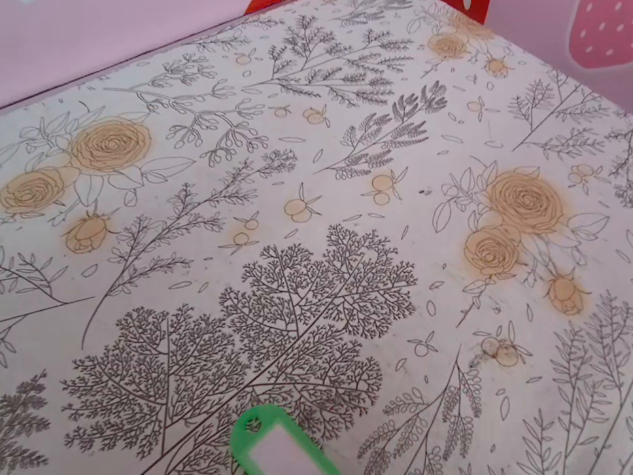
Could you estimate how far pixel column 452, row 367 is from the camera? -> approx. 17.1 centimetres
Distance, pixel column 318, row 0 to pixel column 599, row 85? -> approx. 23.4 centimetres
Please report the distance between the lens and pixel column 190, row 158. -> approx. 25.3 centimetres
camera to pixel column 227, row 343 distance pls -> approx. 18.5 centimetres
Calculate the distance from pixel column 409, row 421 to pixel column 190, row 158. -> approx. 17.1 centimetres
Check whether the distance from the camera to pixel column 409, row 421 is below 6.5 centimetres. Write 1 for yes and 0 for no. -> 0
Depth to pixel column 318, row 0, please. -> approx. 35.2 centimetres
If you measured from the camera, would pixel column 599, row 85 or pixel column 278, row 436 be closer? -> pixel column 278, row 436
